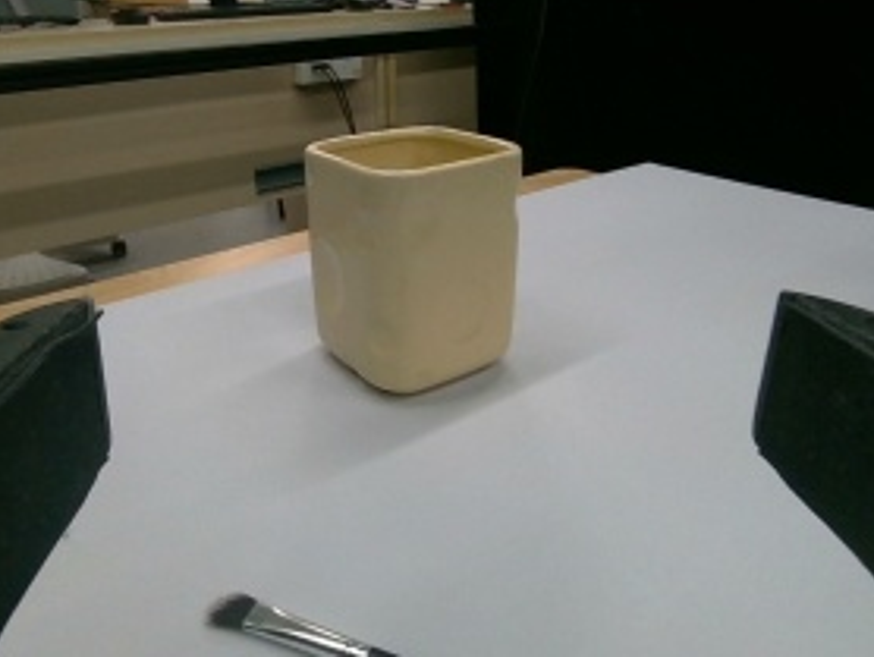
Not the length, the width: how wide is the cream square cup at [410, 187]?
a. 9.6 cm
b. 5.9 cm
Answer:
a
